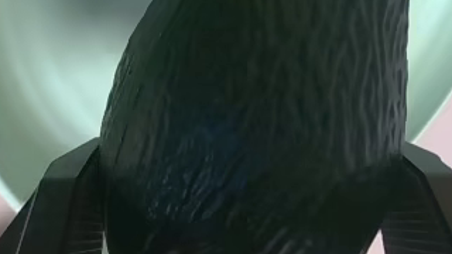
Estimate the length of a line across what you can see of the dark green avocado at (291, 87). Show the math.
Physical span ≈ 5.2 cm
Edges: (113, 80), (405, 93)
Span in the image = sqrt((405 - 113)^2 + (93 - 80)^2) = 292 px
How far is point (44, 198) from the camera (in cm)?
9.5
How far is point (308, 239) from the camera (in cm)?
9.2
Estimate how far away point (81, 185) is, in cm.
10.0
